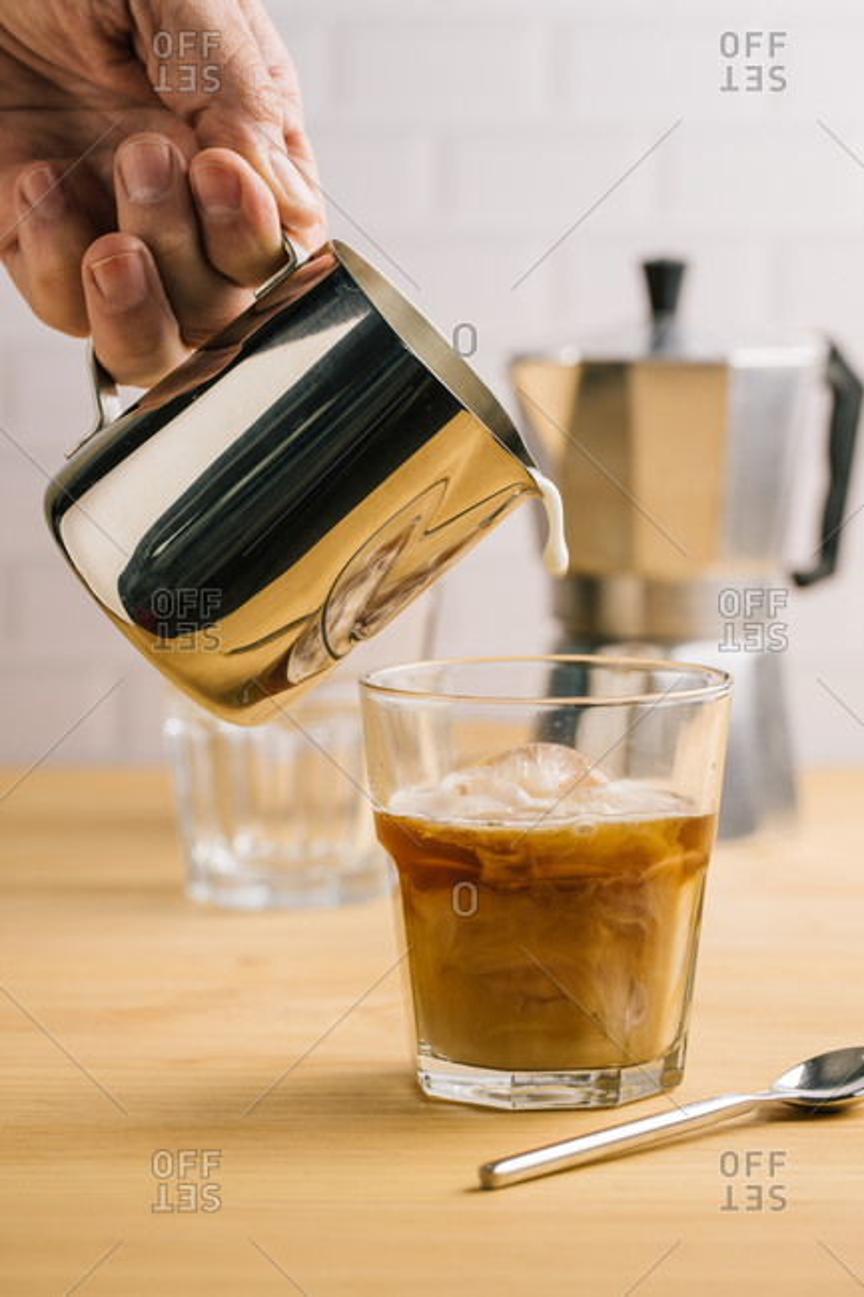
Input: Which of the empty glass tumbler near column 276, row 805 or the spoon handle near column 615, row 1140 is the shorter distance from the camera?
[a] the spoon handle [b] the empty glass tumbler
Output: a
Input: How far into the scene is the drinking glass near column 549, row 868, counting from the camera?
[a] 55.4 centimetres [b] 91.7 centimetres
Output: a
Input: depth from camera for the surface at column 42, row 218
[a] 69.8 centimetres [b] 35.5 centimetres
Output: a
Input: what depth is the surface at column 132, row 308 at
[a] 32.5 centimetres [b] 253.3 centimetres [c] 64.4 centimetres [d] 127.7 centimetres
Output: c
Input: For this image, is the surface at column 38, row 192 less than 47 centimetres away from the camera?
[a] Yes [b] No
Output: b
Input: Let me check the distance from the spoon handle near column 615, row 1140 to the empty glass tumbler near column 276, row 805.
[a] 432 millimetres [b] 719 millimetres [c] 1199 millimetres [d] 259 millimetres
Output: d
